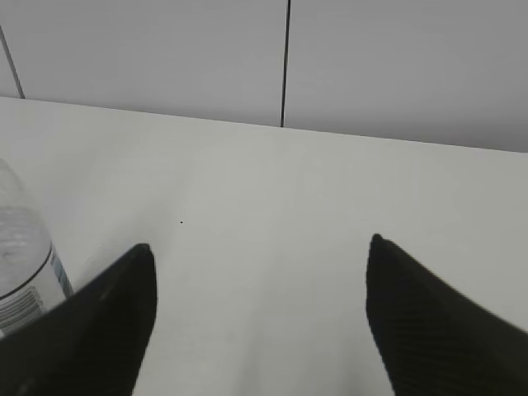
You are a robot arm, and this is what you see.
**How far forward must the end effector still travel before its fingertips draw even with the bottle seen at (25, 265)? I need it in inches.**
Still 3.0 inches.

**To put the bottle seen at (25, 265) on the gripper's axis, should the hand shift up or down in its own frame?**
The gripper should go down.

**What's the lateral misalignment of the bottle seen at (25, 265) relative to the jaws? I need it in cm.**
Just about 11.9 centimetres left.

